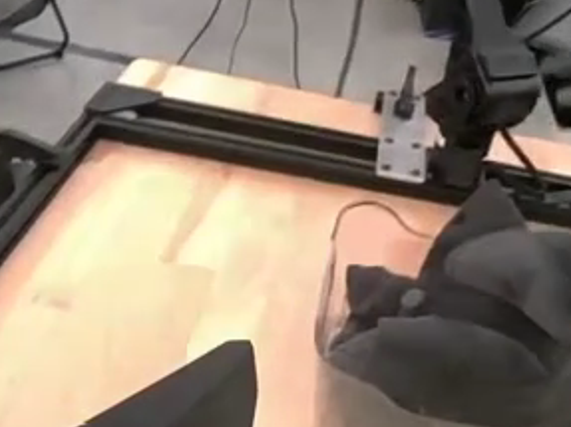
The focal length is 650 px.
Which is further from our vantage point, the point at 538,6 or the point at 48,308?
the point at 538,6

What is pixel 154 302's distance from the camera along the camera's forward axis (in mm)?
519

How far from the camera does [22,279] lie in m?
0.53

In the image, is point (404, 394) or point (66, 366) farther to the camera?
point (66, 366)

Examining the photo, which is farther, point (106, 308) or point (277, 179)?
point (277, 179)

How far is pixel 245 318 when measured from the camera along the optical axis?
0.51 m

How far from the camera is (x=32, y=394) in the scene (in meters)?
0.45

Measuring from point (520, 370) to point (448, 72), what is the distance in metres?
0.35

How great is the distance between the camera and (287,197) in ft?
2.11

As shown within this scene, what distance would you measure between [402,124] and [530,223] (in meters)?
0.18

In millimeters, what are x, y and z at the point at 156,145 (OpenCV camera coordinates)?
(-127, -68, 682)

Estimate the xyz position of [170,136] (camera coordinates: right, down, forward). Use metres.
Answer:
(-0.113, -0.078, 0.679)

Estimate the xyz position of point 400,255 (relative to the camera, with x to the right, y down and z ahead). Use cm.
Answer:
(10.8, 3.9, 58.9)

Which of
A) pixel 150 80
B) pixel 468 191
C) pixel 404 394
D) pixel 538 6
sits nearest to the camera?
pixel 404 394

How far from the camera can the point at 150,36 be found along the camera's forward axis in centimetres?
284.1

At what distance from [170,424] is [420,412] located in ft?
1.05

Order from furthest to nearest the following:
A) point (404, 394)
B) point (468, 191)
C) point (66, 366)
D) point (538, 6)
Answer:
point (538, 6) → point (468, 191) → point (66, 366) → point (404, 394)

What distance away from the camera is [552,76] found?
0.40m

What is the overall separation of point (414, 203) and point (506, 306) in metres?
0.31

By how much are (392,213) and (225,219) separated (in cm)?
16.4

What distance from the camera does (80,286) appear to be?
527 mm

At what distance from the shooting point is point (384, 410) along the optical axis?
373mm

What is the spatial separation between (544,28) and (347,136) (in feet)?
1.27
